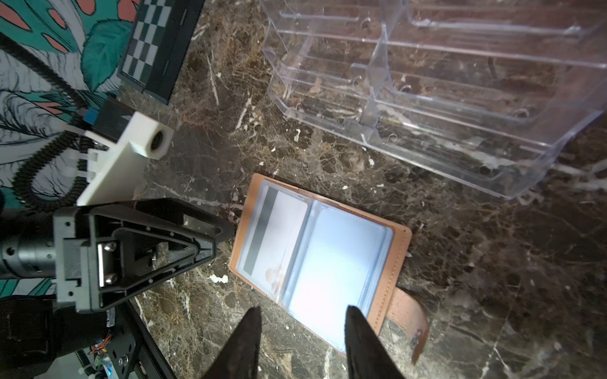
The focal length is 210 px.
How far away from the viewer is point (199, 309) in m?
0.262

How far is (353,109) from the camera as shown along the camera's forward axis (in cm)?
18.9

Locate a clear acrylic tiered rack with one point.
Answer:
(427, 98)

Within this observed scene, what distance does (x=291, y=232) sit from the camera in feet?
0.641

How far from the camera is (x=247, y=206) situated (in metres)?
0.230

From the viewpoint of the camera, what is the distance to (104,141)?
0.172 m

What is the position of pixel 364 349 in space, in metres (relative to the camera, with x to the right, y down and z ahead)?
(0.020, 0.046, 0.067)

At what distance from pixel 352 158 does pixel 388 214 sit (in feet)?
0.176

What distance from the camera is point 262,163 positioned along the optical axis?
9.27 inches

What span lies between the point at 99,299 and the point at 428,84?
275mm

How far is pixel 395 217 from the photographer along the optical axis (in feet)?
0.532

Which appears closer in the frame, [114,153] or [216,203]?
[114,153]

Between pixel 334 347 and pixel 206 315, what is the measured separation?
6.42 inches

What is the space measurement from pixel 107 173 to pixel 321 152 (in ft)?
0.588

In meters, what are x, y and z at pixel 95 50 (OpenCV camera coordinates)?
(-0.447, -0.298, 0.463)

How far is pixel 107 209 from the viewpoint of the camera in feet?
0.482

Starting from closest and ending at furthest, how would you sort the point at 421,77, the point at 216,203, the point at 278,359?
the point at 421,77 → the point at 278,359 → the point at 216,203

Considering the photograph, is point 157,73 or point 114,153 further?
point 157,73
